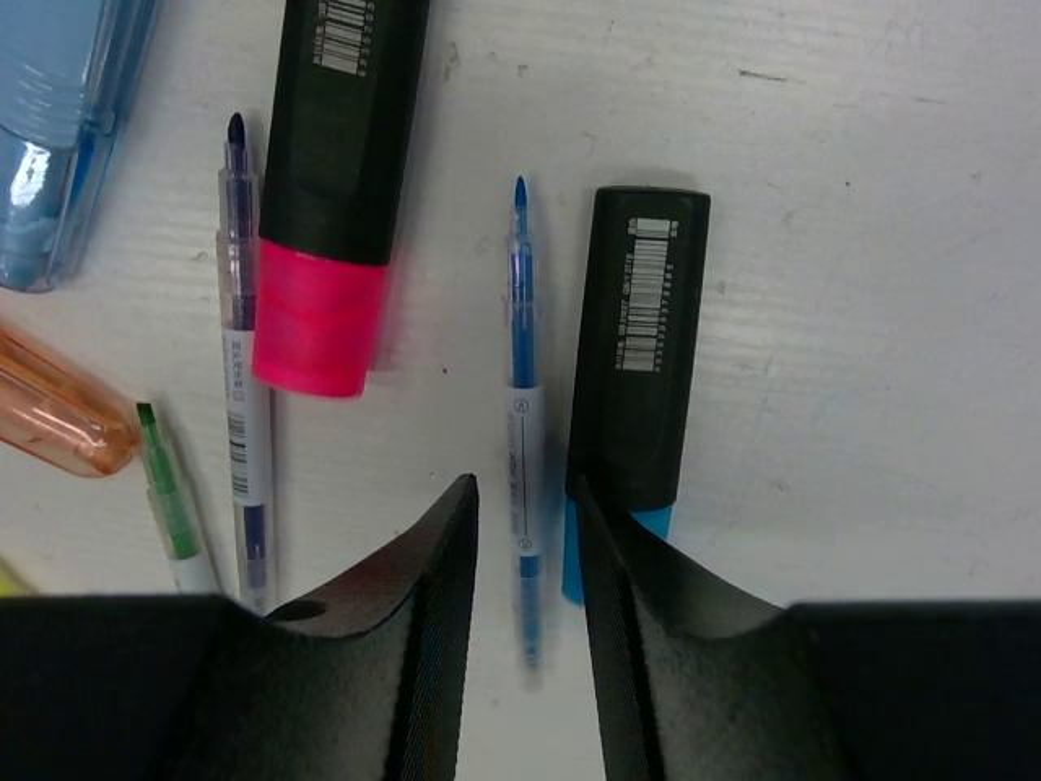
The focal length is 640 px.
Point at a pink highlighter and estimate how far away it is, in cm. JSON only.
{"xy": [352, 52], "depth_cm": 11.5}
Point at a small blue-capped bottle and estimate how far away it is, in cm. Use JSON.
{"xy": [70, 52], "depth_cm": 11.7}
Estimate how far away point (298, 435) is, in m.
0.166
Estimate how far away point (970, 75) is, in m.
0.127
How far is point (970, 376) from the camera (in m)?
0.154
